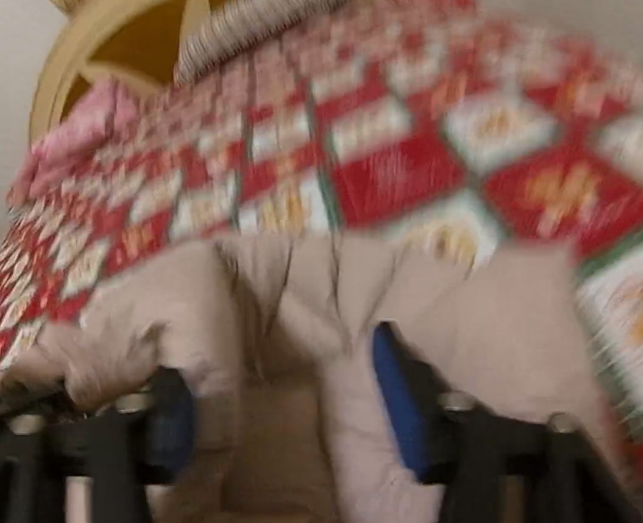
Question: What distance separates the spot at [91, 38] from the spot at [479, 216]? (in centimeters)
Answer: 137.8

Question: What distance separates the spot at [99, 67] from the spot at [12, 126]? (in centimeters)
Answer: 51.6

Question: What distance separates the spot at [273, 127] from the spot at [73, 59]? (in centimeters)
Answer: 118.8

Question: What distance separates the spot at [12, 126] from the camera? (in centimeters)
Answer: 108.0

Question: Quick sanity check: the spot at [91, 38] more than 70 cm out from the camera? Return a boolean.
Answer: True

Question: Work out which of the spot at [102, 225] and the spot at [99, 67] is closer to the camera.
Answer: spot at [102, 225]

